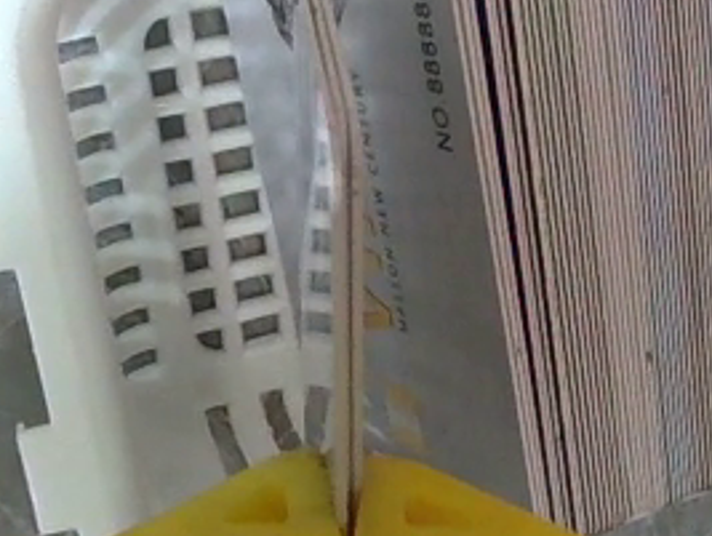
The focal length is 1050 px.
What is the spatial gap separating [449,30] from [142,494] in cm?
7.0

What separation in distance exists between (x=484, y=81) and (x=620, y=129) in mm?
19

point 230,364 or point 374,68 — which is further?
point 230,364

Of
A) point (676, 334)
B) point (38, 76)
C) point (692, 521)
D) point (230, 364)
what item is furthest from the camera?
point (692, 521)

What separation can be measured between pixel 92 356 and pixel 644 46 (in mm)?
74

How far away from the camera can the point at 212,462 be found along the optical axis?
0.182 m

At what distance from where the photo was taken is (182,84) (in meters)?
0.158

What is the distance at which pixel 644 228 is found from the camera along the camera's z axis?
0.417ft

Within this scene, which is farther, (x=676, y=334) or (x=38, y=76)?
(x=676, y=334)

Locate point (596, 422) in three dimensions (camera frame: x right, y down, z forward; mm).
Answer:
(30, 19, 135)

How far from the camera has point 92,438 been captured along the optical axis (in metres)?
0.129

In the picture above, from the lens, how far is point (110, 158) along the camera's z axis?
15.8 cm

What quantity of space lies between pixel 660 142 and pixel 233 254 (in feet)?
0.247

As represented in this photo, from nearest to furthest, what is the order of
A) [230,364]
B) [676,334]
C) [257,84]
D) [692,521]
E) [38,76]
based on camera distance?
[38,76], [676,334], [257,84], [230,364], [692,521]

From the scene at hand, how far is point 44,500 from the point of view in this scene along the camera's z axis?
13.0cm

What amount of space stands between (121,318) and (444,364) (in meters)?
0.059

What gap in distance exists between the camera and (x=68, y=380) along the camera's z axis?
0.125m

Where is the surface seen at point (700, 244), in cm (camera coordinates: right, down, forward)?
(4.3, -0.3, 13.1)

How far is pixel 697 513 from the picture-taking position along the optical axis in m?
0.233

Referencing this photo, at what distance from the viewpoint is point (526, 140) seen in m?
0.117

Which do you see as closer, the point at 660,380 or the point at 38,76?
the point at 38,76

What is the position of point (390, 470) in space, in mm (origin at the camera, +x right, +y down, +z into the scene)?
(3, 16, 89)

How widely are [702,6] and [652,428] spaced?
0.054 metres
